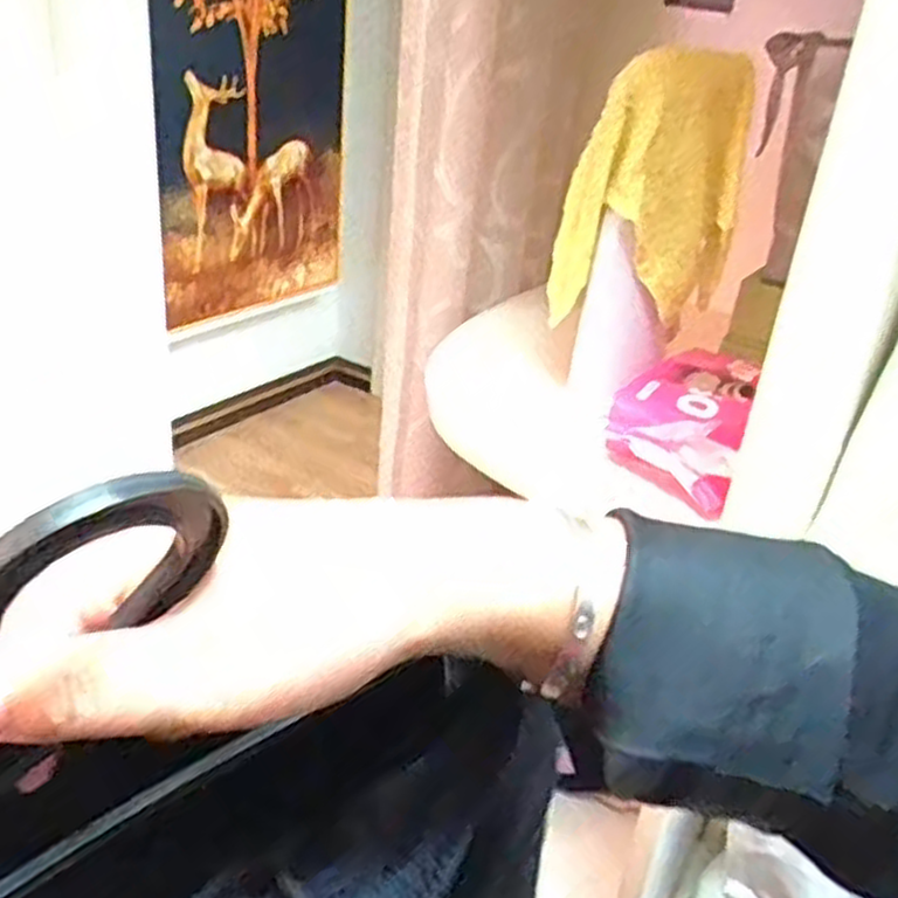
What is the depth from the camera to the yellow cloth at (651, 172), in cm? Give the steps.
Edge pixels: (714, 49), (667, 330)
Real size across the line of sight ≈ 20.6 cm
Size in pixels = sqrt((714 - 667)^2 + (330 - 49)^2) = 285 px
Focal length ≈ 910 px
Depth = focal length * real size / size in pixels = 910 * 20.6 / 285 = 65.8 cm
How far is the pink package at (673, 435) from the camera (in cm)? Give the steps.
Edge pixels: (747, 362), (703, 520)
Real size across the line of sight ≈ 12.2 cm
Size in pixels = sqrt((747 - 703)^2 + (520 - 362)^2) = 164 px
Depth = focal length * real size / size in pixels = 910 * 12.2 / 164 = 67.7 cm
